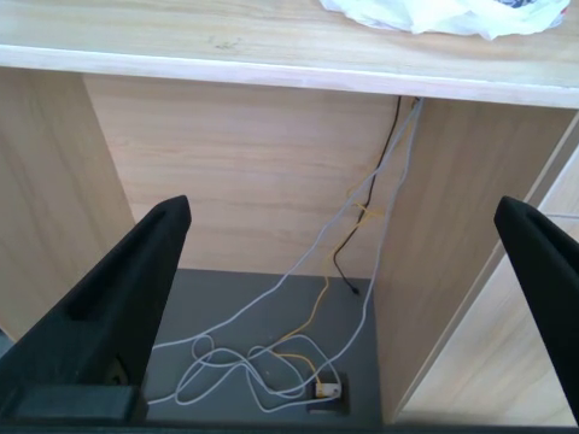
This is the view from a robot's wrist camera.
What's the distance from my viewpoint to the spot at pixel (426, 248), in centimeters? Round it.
It's 78 centimeters away.
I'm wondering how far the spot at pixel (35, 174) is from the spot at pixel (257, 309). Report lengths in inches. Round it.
approx 28 inches
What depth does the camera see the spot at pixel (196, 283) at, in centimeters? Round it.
That's 135 centimeters.
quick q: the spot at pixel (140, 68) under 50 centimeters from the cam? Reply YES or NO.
YES
